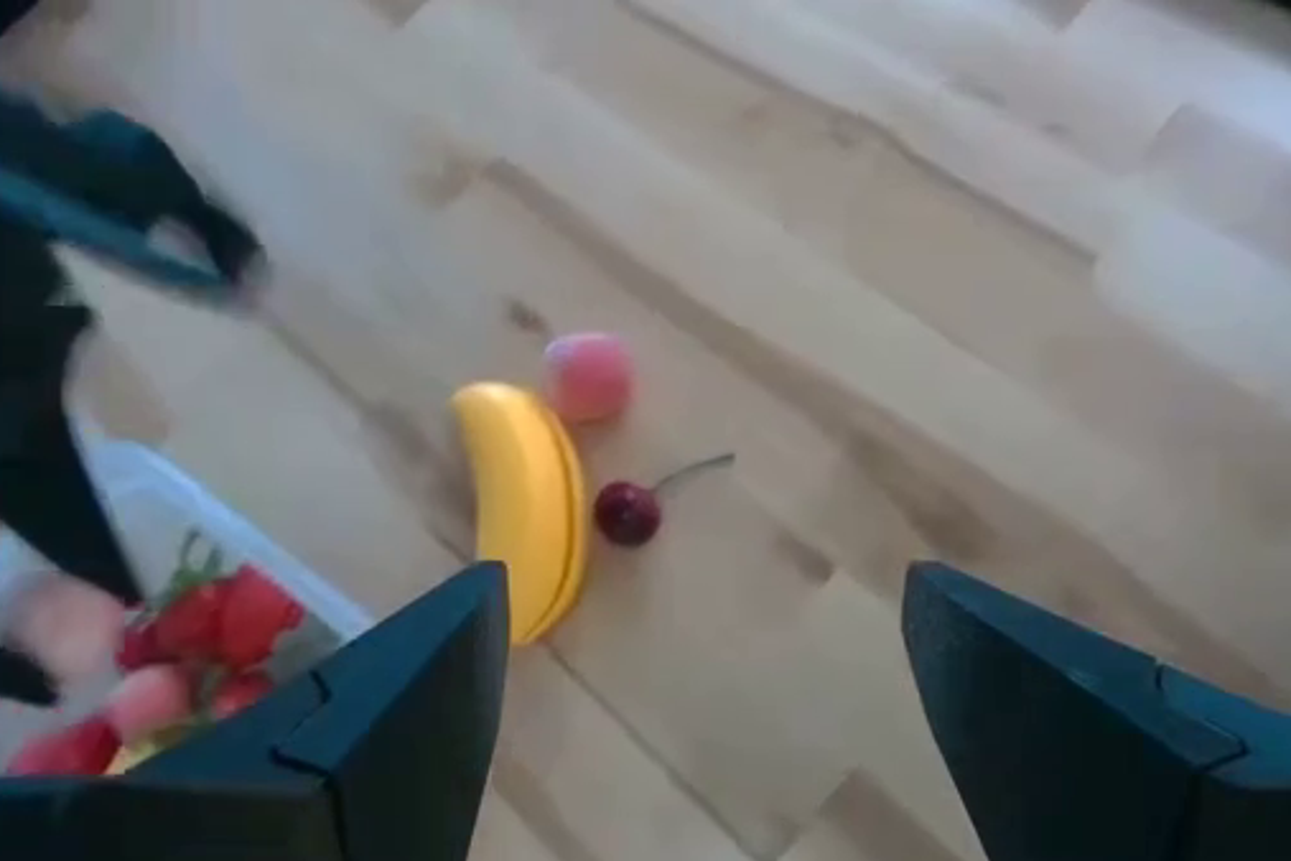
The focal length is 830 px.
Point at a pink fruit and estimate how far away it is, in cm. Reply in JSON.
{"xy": [589, 357], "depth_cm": 29.4}
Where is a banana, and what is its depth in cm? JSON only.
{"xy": [520, 449], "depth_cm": 28.1}
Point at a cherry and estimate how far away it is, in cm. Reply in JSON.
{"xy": [630, 513], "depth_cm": 28.3}
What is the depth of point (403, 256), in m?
0.352
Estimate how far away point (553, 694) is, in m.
0.281
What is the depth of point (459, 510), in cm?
30.9
